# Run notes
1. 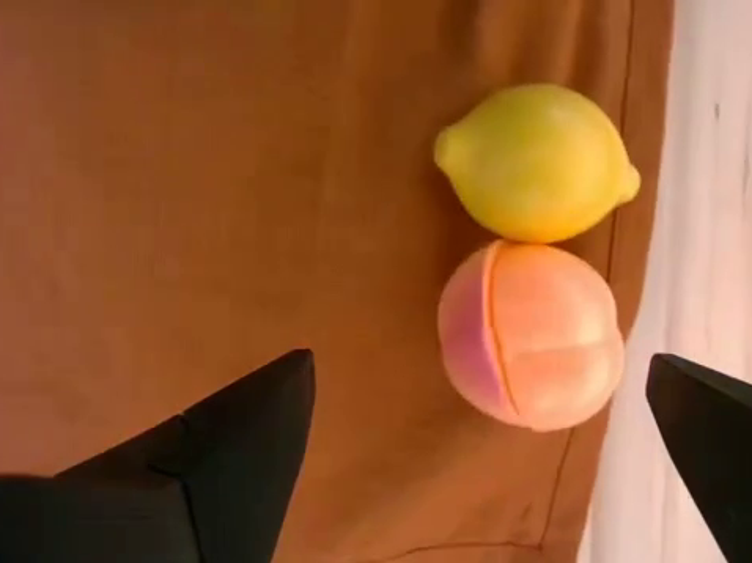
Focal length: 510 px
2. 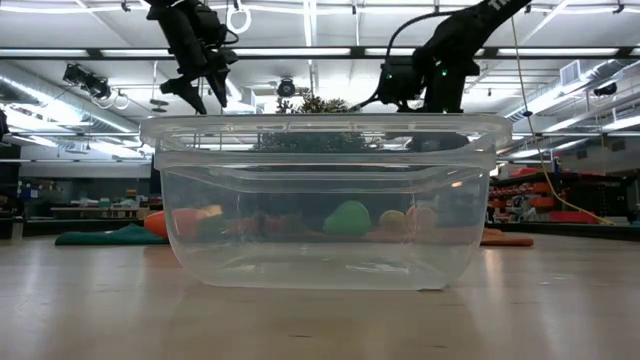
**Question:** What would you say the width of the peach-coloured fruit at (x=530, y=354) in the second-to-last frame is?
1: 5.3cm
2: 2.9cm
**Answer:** 1

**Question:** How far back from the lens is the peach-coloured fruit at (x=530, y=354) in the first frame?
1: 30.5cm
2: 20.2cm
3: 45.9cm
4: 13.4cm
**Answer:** 4

